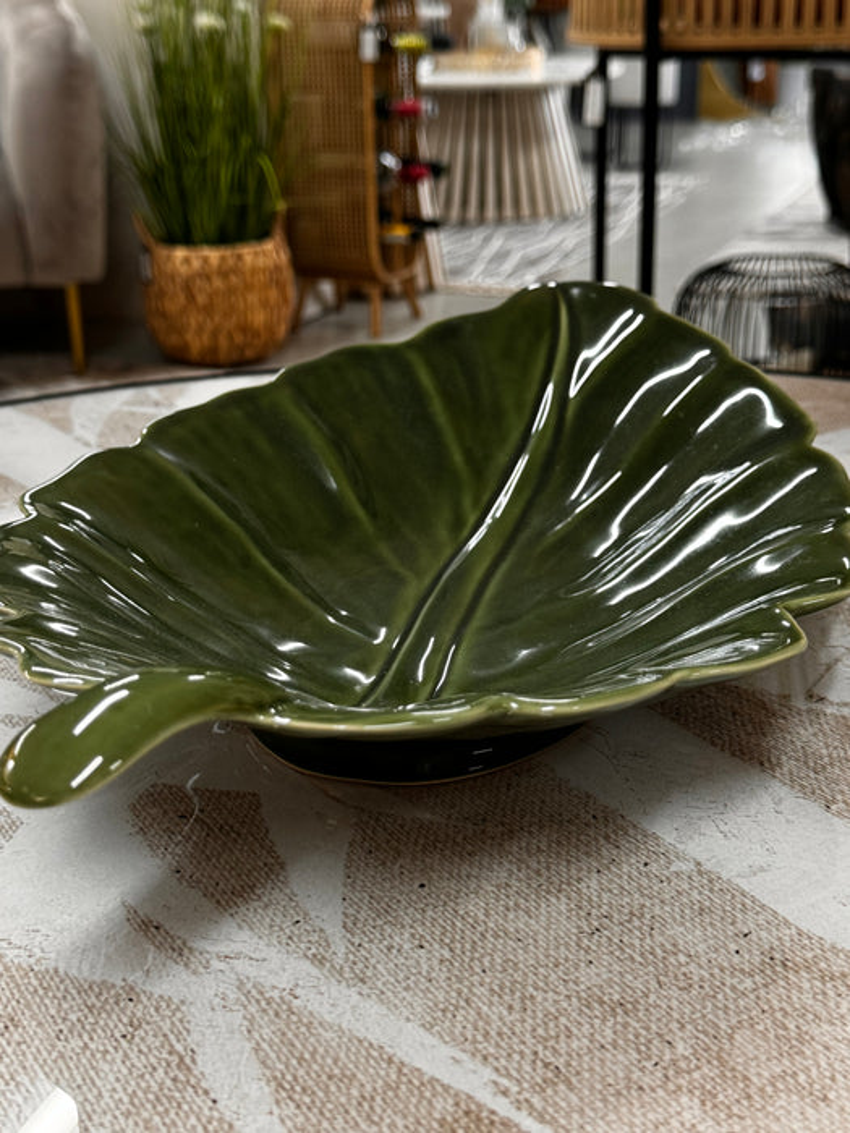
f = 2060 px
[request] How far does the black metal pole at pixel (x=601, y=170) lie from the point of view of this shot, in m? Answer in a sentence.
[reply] The range from the camera to the black metal pole at pixel (x=601, y=170) is 3.22 metres.
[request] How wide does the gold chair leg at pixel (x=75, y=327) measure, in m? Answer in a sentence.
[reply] The gold chair leg at pixel (x=75, y=327) has a width of 0.02 metres.
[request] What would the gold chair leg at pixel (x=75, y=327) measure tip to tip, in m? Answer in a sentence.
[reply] A ruler laid along the gold chair leg at pixel (x=75, y=327) would read about 0.16 metres.
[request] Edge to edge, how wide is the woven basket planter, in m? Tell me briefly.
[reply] Width-wise, the woven basket planter comes in at 0.26 metres.
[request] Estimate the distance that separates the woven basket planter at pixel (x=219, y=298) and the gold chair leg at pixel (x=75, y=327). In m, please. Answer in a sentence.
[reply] Measured point to point, the woven basket planter at pixel (x=219, y=298) and the gold chair leg at pixel (x=75, y=327) are 0.28 metres apart.
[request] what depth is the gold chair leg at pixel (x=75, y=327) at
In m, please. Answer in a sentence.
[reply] In this image, the depth of the gold chair leg at pixel (x=75, y=327) is roughly 3.63 metres.
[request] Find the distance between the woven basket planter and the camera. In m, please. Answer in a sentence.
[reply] Relative to the camera, the woven basket planter sits at a depth of 3.55 metres.
